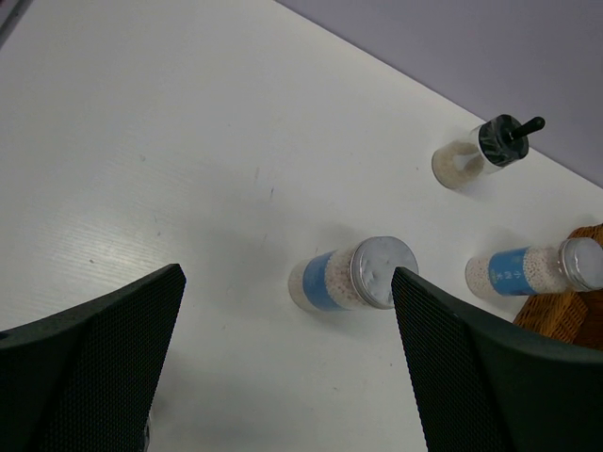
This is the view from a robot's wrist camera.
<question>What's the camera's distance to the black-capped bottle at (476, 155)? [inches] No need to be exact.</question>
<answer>About 18 in from the camera.</answer>
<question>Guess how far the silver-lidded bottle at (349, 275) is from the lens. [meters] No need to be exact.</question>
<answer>Looks like 0.29 m.</answer>
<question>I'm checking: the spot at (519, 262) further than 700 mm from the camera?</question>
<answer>no</answer>
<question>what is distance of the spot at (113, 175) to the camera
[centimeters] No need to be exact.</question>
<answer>36 cm.</answer>
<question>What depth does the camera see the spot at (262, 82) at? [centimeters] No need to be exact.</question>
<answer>Somewhere near 45 cm.</answer>
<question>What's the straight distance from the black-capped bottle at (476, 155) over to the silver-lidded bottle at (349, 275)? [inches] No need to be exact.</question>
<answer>About 11 in, straight-line.</answer>
